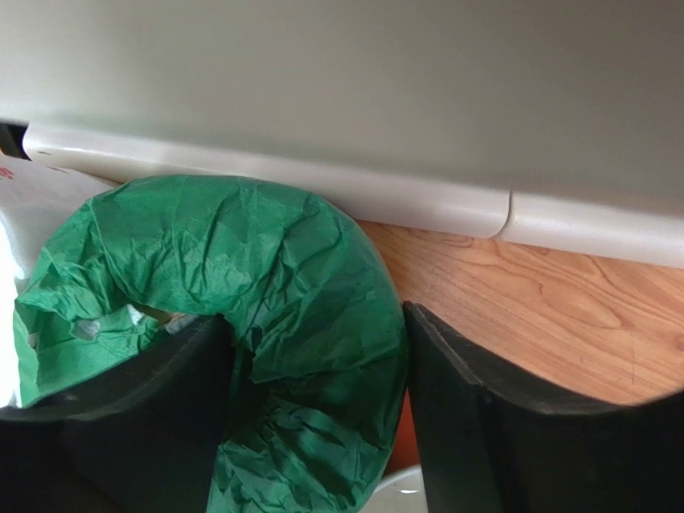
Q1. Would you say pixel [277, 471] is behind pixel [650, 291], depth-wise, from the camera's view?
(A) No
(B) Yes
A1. (A)

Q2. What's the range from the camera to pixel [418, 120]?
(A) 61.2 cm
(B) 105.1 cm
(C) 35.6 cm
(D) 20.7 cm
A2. (D)

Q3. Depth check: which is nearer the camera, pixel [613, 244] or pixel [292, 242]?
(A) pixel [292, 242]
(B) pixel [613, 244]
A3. (A)

